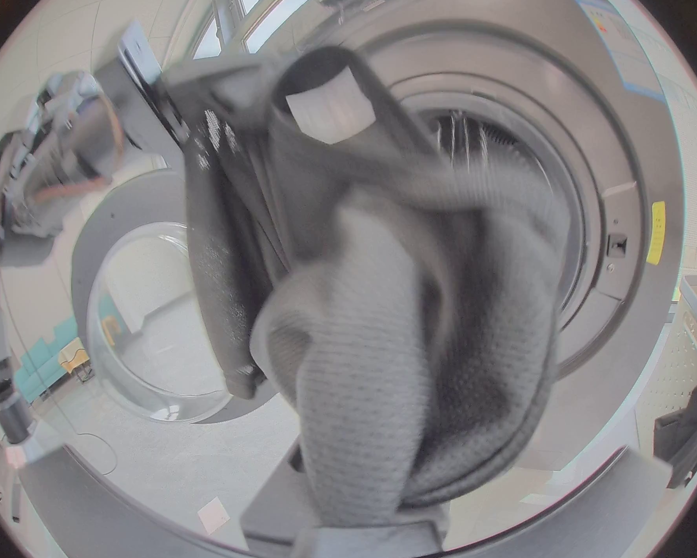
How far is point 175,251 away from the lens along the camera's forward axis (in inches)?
8.94

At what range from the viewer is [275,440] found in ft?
1.522

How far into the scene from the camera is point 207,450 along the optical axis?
1.432ft

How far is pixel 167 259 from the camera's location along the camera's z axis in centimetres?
22.3

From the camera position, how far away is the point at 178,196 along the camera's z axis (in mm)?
215

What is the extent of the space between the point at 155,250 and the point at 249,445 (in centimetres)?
59.2

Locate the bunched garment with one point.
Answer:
(401,338)

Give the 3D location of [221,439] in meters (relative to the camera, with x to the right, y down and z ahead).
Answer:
(-0.401, 0.511, 0.465)

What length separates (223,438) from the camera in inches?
18.45

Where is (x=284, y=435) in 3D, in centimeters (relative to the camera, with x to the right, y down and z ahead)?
(-18.3, 45.1, 47.6)

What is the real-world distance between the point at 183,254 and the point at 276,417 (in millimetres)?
556

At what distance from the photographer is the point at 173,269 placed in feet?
0.751

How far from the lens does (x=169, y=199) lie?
0.689 ft
